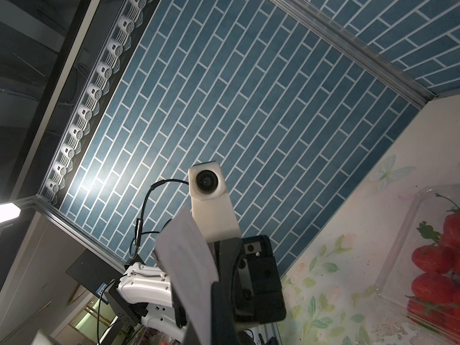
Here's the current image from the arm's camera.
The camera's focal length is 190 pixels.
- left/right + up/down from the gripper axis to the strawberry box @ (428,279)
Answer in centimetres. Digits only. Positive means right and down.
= [29.8, 14.1]
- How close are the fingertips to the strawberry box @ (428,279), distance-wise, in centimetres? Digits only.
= 34.9
